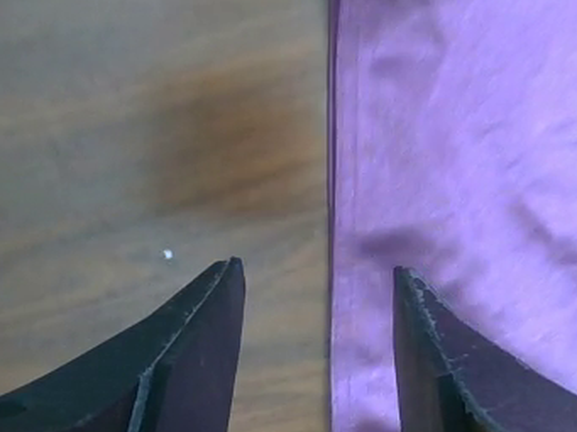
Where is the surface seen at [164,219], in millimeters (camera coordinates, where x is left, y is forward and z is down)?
(36, 200, 1)

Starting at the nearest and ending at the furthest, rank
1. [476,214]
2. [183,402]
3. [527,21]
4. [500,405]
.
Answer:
[500,405], [183,402], [527,21], [476,214]

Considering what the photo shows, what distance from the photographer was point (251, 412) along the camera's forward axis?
226 mm

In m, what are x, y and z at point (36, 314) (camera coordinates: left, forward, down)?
(0.075, 0.209, 0.029)

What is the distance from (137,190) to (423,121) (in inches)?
3.39

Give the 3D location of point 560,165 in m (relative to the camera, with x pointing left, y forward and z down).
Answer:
(-0.086, 0.200, -0.016)

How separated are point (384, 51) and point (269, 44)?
0.108 ft

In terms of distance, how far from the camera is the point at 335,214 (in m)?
0.20

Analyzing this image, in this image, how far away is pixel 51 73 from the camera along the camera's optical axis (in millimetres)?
183

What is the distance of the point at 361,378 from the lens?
0.22 m

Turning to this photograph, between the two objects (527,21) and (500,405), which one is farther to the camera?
(527,21)

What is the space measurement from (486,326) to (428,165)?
0.06 meters

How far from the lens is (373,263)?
0.686ft

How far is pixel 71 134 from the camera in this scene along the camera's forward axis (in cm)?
18.9

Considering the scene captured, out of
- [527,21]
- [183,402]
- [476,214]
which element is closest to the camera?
[183,402]

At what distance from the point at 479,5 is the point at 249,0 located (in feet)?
0.21

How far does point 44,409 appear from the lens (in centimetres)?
7.4

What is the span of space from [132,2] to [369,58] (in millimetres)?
66

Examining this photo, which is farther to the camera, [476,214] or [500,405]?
[476,214]

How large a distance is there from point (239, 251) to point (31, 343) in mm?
70

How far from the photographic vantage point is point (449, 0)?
180 millimetres

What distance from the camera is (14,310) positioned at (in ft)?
0.68
